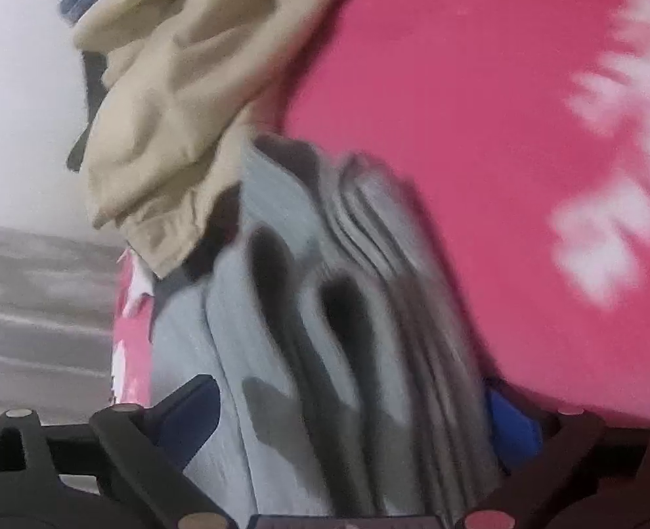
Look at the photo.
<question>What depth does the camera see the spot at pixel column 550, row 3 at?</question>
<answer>12.6 cm</answer>
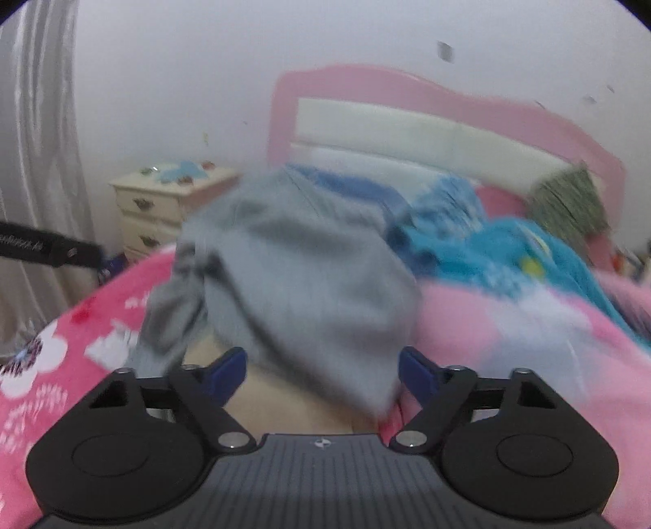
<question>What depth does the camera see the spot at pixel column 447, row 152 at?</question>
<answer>91.8 cm</answer>
